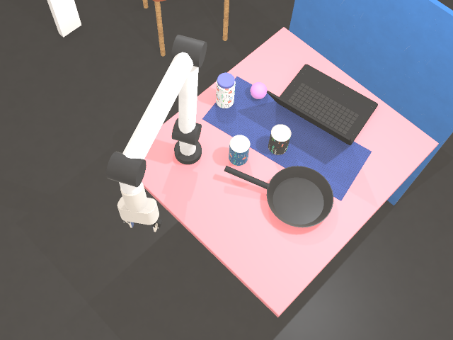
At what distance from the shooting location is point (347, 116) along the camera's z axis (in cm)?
211.4

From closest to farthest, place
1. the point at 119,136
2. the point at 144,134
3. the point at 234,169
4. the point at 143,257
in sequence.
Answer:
the point at 144,134
the point at 234,169
the point at 143,257
the point at 119,136

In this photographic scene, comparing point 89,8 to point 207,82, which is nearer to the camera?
point 207,82

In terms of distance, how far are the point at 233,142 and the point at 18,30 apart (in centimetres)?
189.4

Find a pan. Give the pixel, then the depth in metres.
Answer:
[295, 195], 1.962 metres

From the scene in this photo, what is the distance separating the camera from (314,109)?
2122mm

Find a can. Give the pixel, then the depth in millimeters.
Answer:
(238, 150), 1918 millimeters

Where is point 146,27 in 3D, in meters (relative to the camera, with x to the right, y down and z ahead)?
(-0.474, -0.845, 3.203)

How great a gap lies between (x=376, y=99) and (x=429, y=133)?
26.1 centimetres

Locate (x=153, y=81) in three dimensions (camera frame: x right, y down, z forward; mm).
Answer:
(-409, -501, 3032)

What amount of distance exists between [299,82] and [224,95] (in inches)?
13.49

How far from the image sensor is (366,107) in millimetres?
2136

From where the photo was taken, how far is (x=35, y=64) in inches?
120.26

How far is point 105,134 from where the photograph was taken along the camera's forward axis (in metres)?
2.867

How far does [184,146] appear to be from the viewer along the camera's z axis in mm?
1925

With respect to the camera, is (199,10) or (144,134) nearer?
(144,134)

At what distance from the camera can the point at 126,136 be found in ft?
9.401

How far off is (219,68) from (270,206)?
140.3cm

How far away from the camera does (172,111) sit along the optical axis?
2945 millimetres
